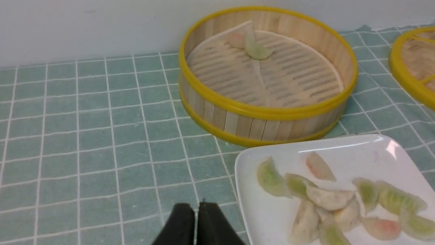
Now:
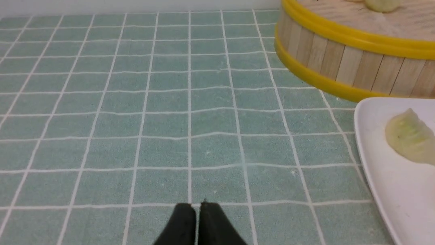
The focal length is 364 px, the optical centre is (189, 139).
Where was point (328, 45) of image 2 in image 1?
[215, 108]
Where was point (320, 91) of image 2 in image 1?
[214, 137]
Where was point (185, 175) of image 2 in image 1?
[119, 229]
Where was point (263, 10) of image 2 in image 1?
[168, 54]
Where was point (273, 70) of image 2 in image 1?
[179, 119]
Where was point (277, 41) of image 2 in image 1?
[180, 93]
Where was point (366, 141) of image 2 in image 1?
[243, 185]
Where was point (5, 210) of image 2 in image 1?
out of view
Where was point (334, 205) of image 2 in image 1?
hidden
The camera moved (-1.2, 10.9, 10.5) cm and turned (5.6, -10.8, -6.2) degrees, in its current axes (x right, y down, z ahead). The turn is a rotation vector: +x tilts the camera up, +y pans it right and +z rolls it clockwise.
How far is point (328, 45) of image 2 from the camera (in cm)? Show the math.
Same point in image 1: (215, 108)
Lens distortion: small
With the camera's turn undone = (215, 108) rotated by (-5.6, 10.8, 6.2) degrees = (287, 150)
Disparity in y = 150 - 45 = 105 px
Pixels from centre = 150 - 139 = 11 px
Depth = (focal length * move down - pixels from centre * move ahead) / disparity = (364 * 10.9 - 11 * 10.5) / 105 = (3967.6 - 115.5) / 105 = 3852.1 / 105 = 36.7 cm
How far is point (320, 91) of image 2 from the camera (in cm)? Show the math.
Same point in image 1: (214, 137)
Lens distortion: small
With the camera's turn undone = (214, 137) rotated by (-5.6, 10.8, 6.2) degrees = (283, 180)
Disparity in y = 180 - 91 = 89 px
Pixels from centre = 180 - 139 = 41 px
Depth = (focal length * move down - pixels from centre * move ahead) / disparity = (364 * 10.9 - 41 * 10.5) / 89 = (3967.6 - 430.5) / 89 = 3537.1 / 89 = 39.7 cm
